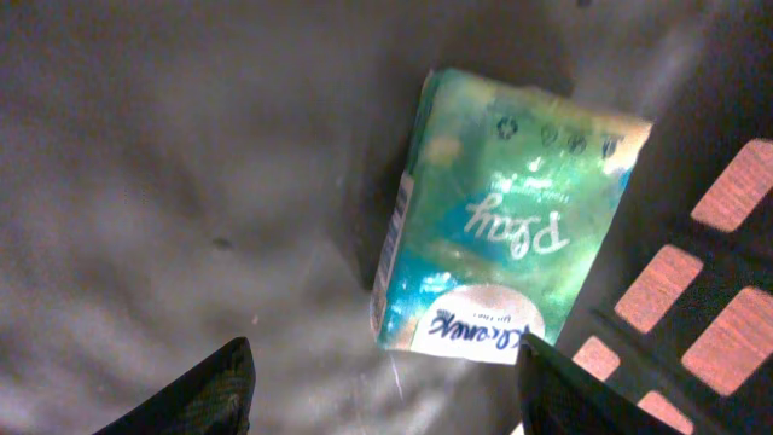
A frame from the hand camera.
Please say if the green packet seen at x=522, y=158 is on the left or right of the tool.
Going by the photo, right.
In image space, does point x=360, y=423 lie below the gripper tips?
Yes.
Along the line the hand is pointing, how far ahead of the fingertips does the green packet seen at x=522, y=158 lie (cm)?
Approx. 1.2 cm.
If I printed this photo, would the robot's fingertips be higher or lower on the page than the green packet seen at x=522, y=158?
The robot's fingertips are lower in the photo.
